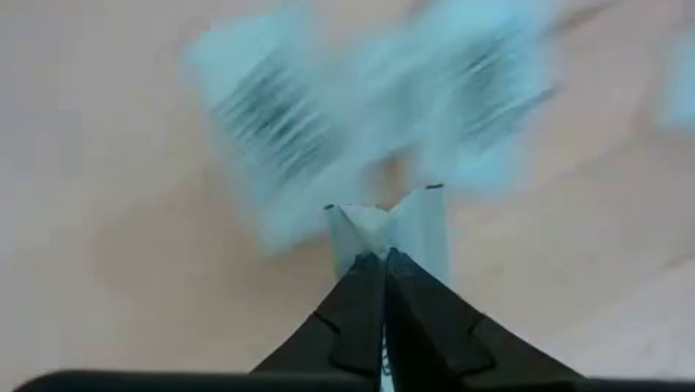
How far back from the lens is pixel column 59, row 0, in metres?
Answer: 0.117 m
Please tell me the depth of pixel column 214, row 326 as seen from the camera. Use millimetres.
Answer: 139 mm
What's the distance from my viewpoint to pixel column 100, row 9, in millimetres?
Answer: 120 mm
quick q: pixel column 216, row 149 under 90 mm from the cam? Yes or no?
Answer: no
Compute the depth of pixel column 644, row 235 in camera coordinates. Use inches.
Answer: 6.6 in
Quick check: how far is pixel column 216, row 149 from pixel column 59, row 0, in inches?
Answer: 2.2 in
